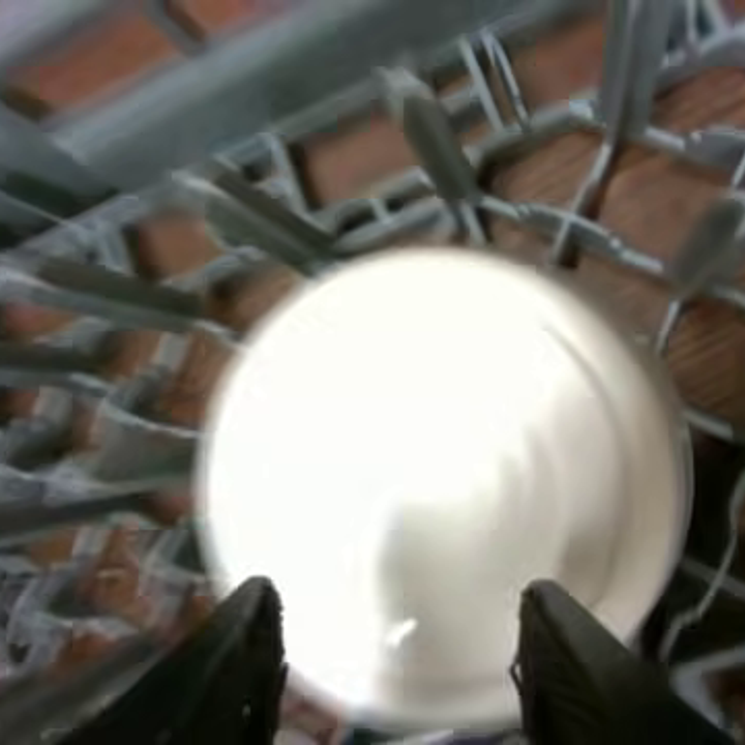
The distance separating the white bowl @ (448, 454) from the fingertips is 41 mm.
